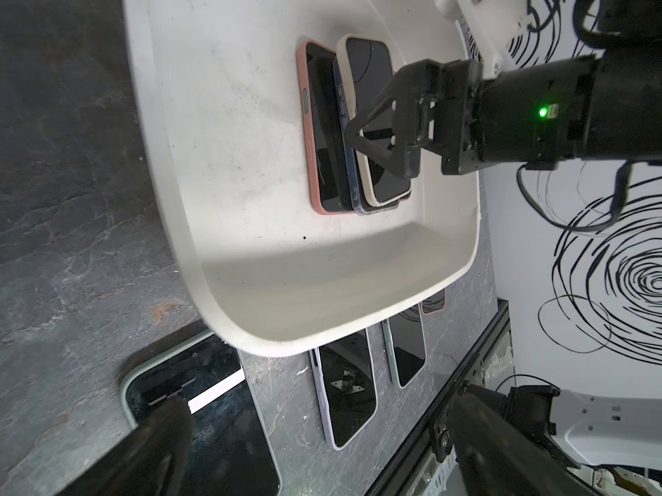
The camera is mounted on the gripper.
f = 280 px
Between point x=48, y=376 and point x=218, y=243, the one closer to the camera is point x=48, y=376.
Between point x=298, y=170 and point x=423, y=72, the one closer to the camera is point x=423, y=72.
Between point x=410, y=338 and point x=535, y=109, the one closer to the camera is point x=535, y=109.
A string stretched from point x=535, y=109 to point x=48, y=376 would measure 0.312 meters.
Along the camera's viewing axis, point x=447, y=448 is 0.424 meters out.
